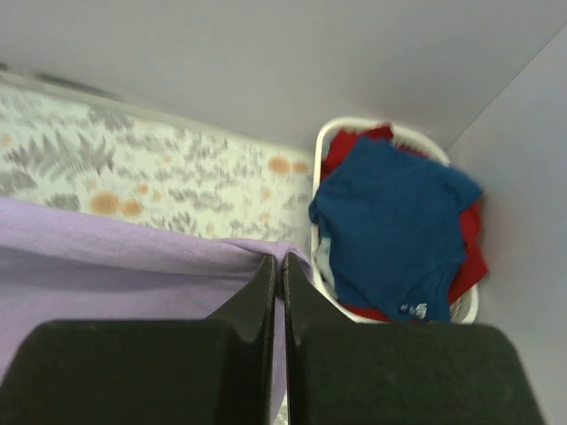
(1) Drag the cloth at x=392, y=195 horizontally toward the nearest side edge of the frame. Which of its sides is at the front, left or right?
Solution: right
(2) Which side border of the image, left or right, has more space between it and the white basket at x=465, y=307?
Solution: left
